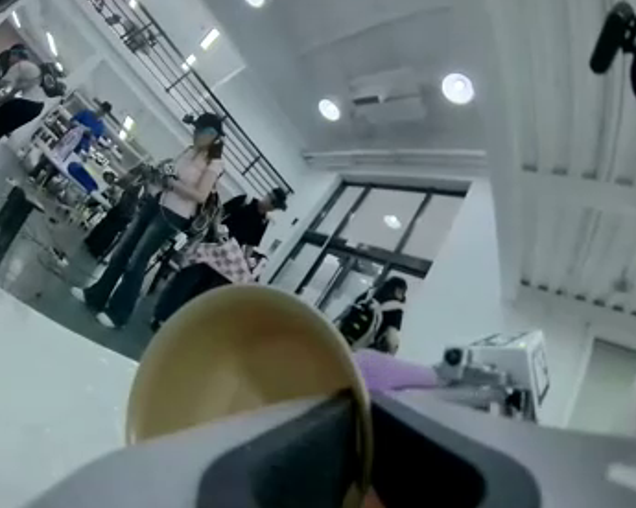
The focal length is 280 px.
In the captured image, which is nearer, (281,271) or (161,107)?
(161,107)

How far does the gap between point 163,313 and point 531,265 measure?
12.313ft

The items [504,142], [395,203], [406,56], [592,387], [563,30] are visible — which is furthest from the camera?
[395,203]

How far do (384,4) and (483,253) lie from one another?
4468 millimetres

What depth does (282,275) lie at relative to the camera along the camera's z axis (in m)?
6.183

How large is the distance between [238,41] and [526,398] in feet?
23.612

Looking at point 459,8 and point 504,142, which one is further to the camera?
point 504,142

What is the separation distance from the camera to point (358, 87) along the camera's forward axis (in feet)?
17.065

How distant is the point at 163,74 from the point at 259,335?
6805 millimetres

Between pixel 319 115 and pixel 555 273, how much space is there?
634.3cm

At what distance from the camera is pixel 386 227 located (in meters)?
5.379

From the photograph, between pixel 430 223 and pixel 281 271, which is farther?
pixel 281 271

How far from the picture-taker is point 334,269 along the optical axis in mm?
5473

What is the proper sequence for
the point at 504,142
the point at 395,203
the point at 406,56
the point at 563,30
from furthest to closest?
the point at 395,203, the point at 406,56, the point at 504,142, the point at 563,30

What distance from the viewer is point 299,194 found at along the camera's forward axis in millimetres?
7133

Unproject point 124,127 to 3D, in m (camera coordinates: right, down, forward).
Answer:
(-4.136, -2.634, 5.066)

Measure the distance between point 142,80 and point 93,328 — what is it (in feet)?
16.288

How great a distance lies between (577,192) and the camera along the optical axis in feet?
5.013

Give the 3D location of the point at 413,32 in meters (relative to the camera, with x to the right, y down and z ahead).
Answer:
(1.536, -3.807, 3.805)

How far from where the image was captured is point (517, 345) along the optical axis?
191 millimetres

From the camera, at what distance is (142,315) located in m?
2.324

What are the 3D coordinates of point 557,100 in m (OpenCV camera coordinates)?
(1.458, -0.973, 1.223)

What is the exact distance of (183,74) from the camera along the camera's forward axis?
200.13 inches
